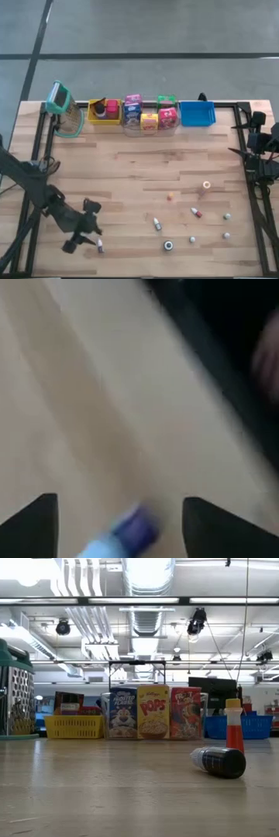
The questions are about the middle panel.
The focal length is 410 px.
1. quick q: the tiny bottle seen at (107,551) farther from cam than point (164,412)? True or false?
false
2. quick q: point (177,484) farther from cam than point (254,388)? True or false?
false
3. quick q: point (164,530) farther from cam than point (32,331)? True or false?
false
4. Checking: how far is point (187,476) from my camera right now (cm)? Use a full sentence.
In this image, the depth of point (187,476) is roughly 21 cm.
